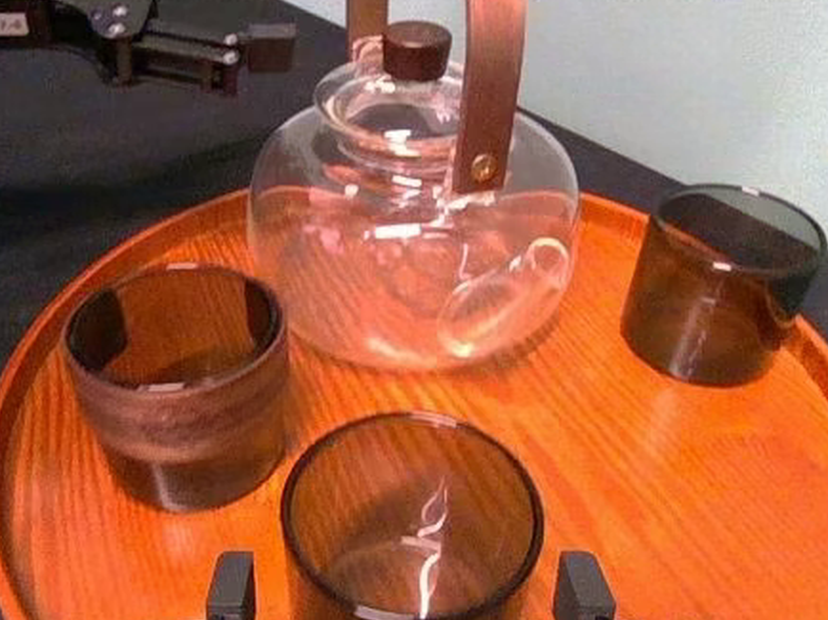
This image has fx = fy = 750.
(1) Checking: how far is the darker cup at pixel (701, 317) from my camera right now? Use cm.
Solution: 29.3
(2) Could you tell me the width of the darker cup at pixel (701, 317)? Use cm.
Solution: 6.3
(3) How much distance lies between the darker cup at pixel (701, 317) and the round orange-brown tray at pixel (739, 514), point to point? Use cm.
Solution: 7.8
